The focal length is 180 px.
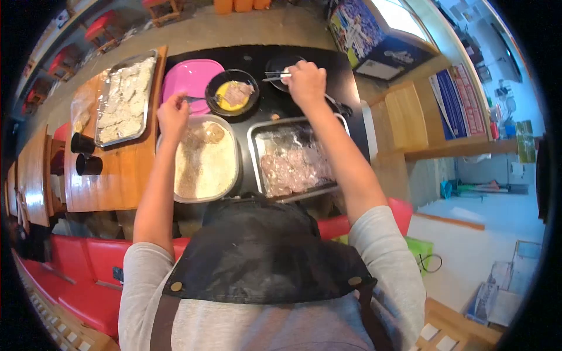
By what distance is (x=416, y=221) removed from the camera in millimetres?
1578

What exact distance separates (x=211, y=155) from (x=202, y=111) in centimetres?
16.1

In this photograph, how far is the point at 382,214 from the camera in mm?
259

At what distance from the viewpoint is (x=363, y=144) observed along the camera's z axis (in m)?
0.64

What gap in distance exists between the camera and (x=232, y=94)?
1.719 feet

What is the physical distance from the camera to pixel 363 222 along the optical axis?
272 millimetres

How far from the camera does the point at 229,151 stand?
496mm

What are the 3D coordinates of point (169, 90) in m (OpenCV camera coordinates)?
(-0.368, -0.299, 0.486)

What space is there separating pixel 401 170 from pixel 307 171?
4.847ft

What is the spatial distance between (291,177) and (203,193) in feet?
0.91

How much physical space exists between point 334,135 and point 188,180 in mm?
412

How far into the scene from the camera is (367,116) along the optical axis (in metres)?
0.96

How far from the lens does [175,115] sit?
30.7 centimetres

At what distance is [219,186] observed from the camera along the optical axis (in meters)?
0.49

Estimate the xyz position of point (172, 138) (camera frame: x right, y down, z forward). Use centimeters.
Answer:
(-19.8, -7.5, 29.8)

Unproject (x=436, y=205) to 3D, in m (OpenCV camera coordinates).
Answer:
(2.090, 0.371, 1.611)

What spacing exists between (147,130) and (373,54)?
4.969ft

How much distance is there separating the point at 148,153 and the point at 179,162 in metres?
0.11
